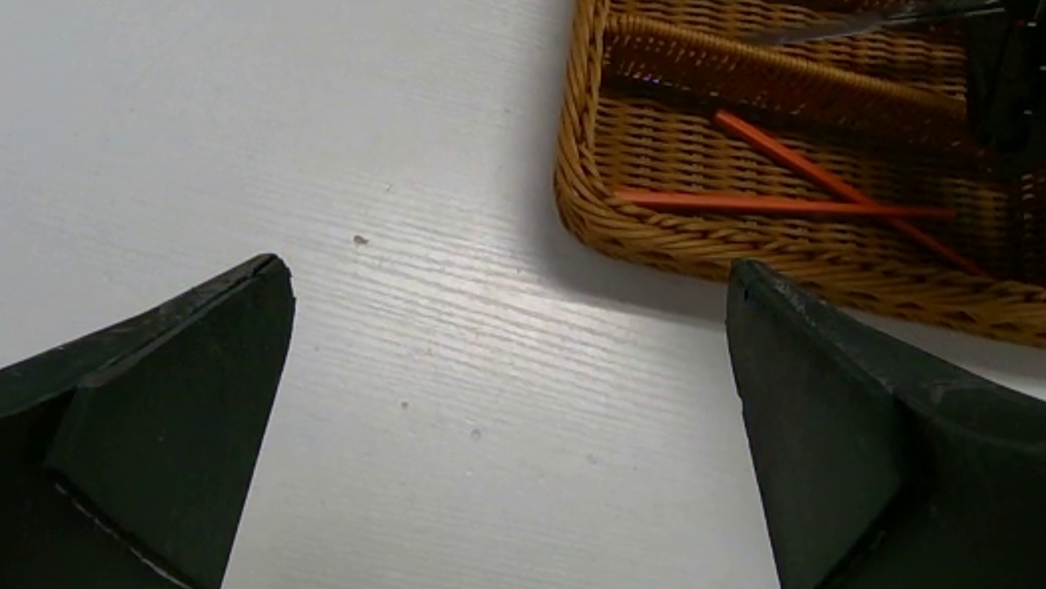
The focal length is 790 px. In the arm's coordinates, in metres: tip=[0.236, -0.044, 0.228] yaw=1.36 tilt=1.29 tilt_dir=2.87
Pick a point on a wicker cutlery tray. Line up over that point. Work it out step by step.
Wicker cutlery tray: at (587, 128)
Spot straight below the gripper: (427, 412)
Error right in the picture ~ 0.059 m
Error up in the picture ~ 0.114 m
Picture right, in the arm's axes = (cos(yaw), sin(yaw)) = (cos(1.36), sin(1.36)) = (0.209, 0.978)
Picture up, in the arm's axes = (-sin(yaw), cos(yaw)) = (-0.978, 0.209)
Move = error right * picture right + error up * picture up = 0.059 * (0.209, 0.978) + 0.114 * (-0.978, 0.209) = (-0.099, 0.082) m
Goal = tip + move = (0.236, -0.044) + (-0.099, 0.082) = (0.137, 0.038) m
Length of the move = sqrt((-0.099)**2 + 0.082**2) = 0.129 m
Already lined up (within 0.02 m)? 0.129 >= 0.02, so no
